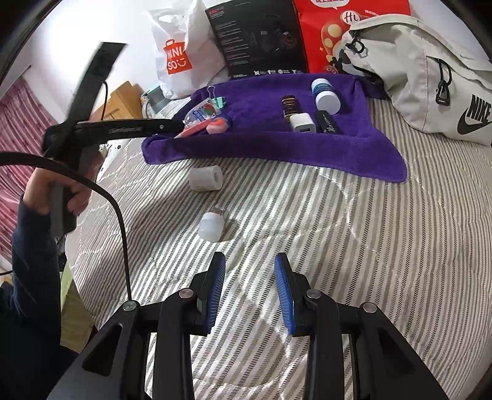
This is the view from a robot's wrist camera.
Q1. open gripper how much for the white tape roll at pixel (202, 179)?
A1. Around 1 inch.

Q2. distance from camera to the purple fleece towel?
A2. Around 8 inches.

